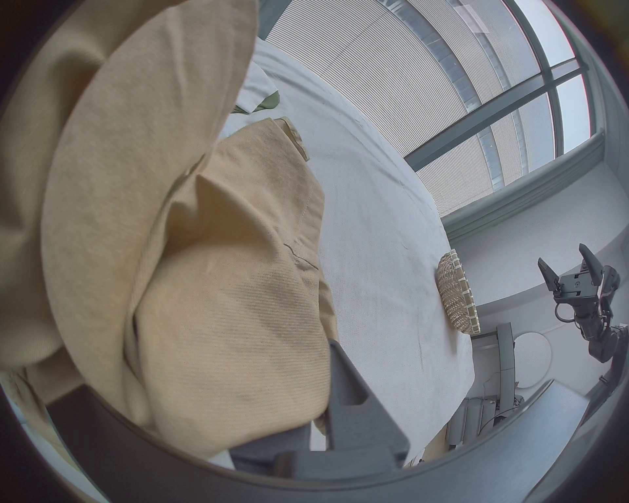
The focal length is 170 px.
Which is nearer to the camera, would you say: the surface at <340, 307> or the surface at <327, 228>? the surface at <340, 307>
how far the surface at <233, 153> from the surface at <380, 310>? approximately 26.0 cm
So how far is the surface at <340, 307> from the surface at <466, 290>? approximately 38.6 cm
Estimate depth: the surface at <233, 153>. approximately 13.6 cm
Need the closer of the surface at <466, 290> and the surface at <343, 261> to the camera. the surface at <343, 261>
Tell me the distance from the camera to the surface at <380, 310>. approximately 22.5 cm
